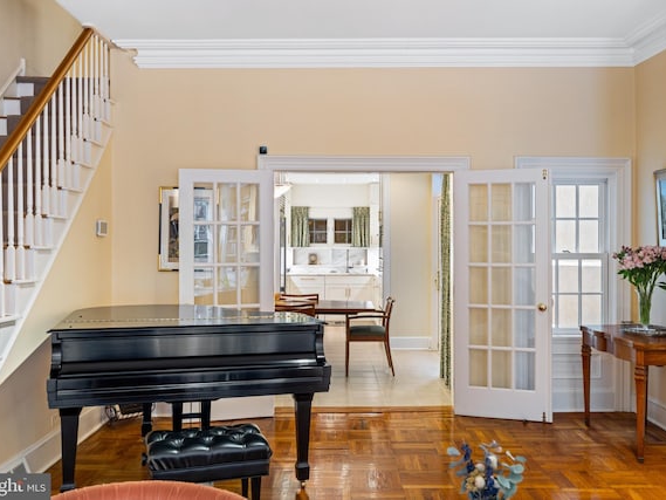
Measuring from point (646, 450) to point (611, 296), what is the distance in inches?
54.3

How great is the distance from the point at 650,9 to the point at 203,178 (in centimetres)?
362

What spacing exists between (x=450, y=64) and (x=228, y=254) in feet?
8.15

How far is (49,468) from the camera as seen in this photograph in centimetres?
344

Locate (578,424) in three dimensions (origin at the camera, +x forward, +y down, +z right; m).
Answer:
(4.27, 1.42, 2.00)

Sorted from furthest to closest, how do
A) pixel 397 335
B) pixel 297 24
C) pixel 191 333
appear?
pixel 397 335 → pixel 297 24 → pixel 191 333

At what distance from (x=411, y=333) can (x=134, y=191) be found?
432 centimetres

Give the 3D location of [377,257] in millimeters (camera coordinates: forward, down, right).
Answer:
(10593, 140, 891)

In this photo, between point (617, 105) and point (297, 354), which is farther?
point (617, 105)

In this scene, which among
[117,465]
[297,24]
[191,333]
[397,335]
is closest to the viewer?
[191,333]

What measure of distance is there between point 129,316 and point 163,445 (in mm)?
937

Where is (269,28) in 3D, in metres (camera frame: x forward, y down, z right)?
(4.25, -1.77, -0.50)

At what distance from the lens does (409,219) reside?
7.34 m

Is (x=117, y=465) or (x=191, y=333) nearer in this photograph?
(x=191, y=333)

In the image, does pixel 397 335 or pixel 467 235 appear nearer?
pixel 467 235

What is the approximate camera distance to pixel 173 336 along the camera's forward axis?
2882 mm

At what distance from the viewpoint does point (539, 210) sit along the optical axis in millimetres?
4274

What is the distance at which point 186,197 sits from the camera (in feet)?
14.1

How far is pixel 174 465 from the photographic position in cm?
246

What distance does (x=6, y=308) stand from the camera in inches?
112

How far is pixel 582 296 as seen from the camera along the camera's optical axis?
15.4ft

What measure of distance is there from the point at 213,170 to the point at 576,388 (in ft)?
12.0

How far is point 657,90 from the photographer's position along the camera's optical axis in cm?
420
